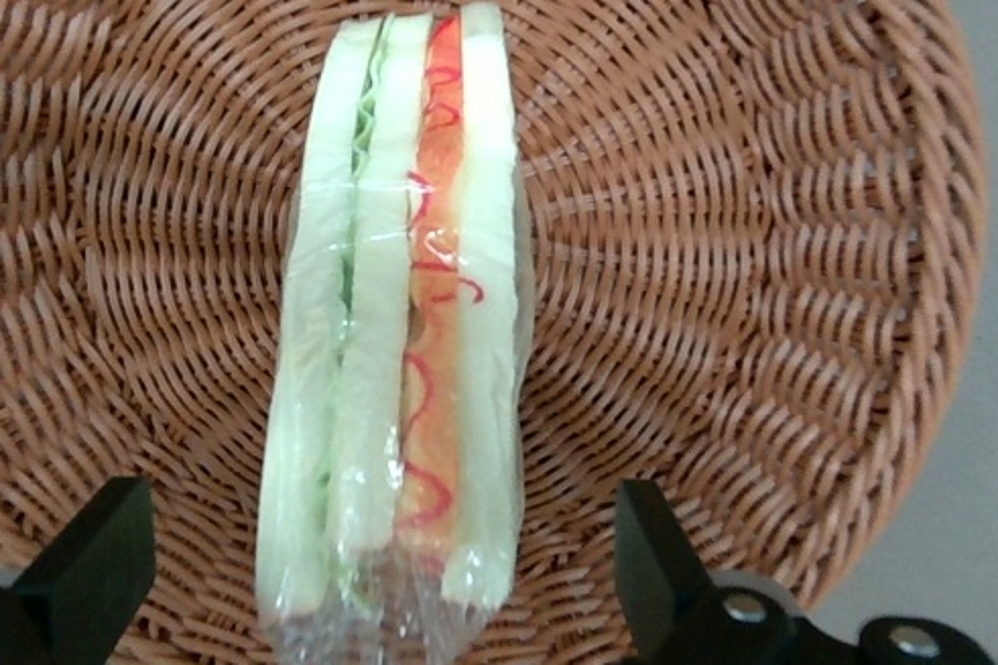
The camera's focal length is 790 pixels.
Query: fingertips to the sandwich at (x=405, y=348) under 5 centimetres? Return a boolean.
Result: True
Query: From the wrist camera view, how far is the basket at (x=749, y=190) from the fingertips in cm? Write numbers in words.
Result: Fourteen centimetres.
